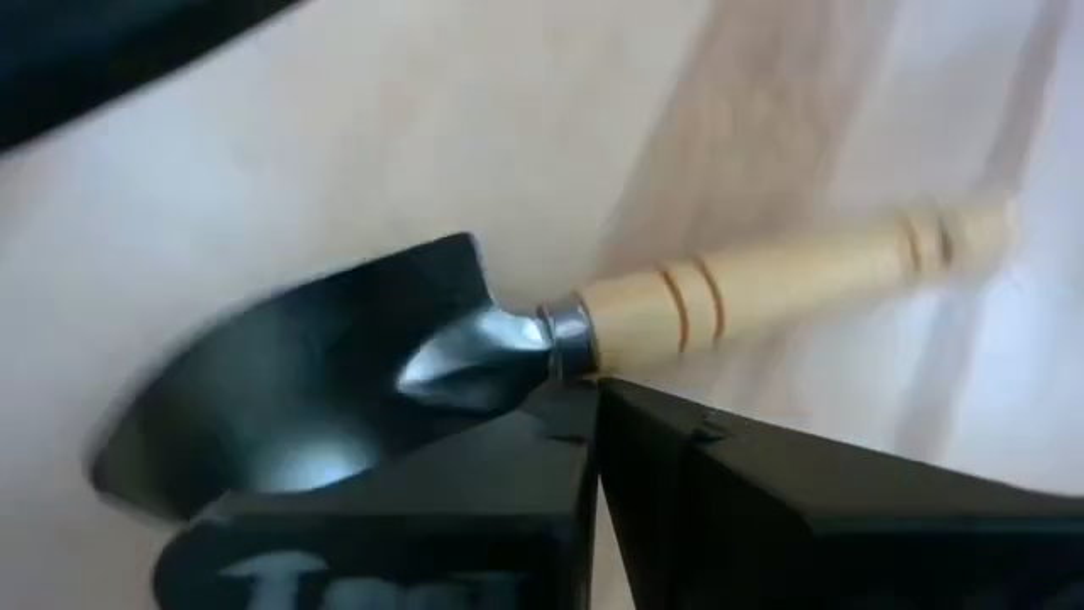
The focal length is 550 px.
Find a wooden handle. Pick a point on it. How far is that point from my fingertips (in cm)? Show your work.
Where the fingertips would meet: at (596, 406), depth ≈ 11.0 cm
Wooden handle: at (664, 310), depth ≈ 10.5 cm
Ahead = object depth - fingertip depth = 10.5 - 11.0 = -0.5 cm
Right of the fingertips ≈ 1.3 cm
Down from the fingertips ≈ -1.9 cm
Distance = √(ahead² + right² + down²) = √((-0.5)² + 1.3² + (-1.9)²) = 2.4 cm
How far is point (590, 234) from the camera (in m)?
0.112
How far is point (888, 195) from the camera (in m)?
0.137
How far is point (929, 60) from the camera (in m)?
0.143
